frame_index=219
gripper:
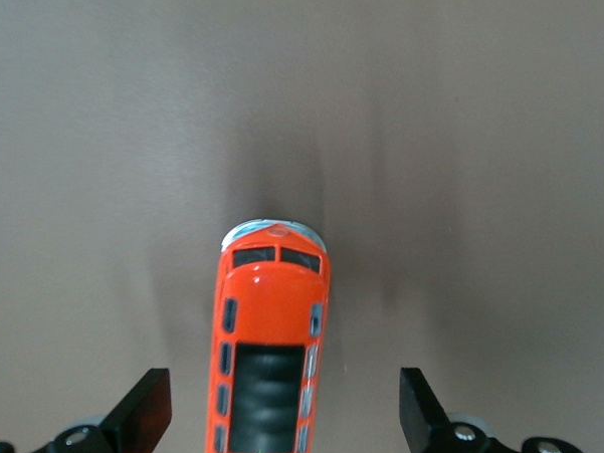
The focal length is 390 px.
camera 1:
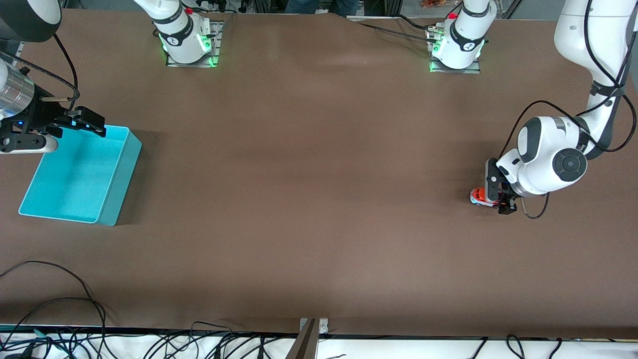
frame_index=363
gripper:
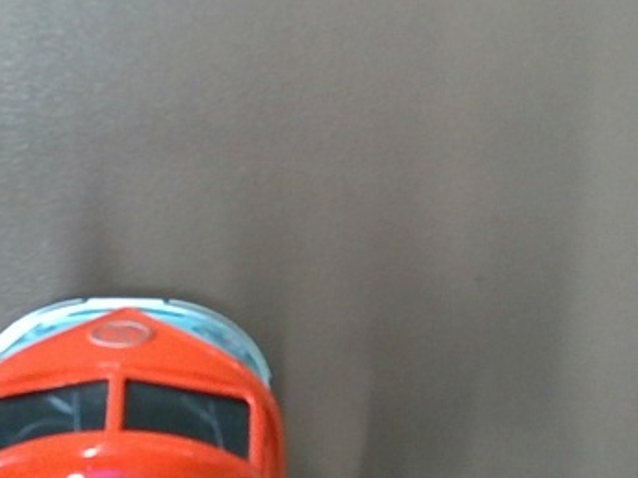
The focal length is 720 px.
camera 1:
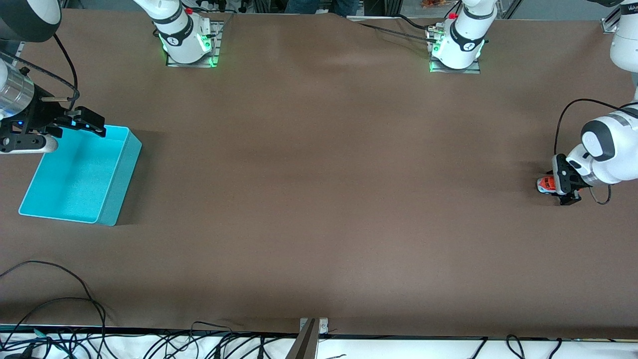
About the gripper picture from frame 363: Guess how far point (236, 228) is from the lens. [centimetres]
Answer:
13.8 centimeters.
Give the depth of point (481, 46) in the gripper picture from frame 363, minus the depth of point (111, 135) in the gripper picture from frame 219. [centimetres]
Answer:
-4.5 centimeters.
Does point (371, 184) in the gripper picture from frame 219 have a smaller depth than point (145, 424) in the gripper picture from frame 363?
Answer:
No.
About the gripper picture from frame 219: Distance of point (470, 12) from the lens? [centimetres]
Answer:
19.8 centimeters.
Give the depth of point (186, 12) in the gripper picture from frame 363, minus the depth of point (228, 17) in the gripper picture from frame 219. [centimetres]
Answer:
-5.6 centimeters.
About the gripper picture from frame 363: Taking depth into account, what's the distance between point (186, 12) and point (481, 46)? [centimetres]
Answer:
5.7 centimeters.
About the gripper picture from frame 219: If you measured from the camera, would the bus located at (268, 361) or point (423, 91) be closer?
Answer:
The bus located at (268, 361).
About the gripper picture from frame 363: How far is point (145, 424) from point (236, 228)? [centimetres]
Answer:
5.1 centimeters.
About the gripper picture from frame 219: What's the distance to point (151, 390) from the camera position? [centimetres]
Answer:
13.5 centimeters.
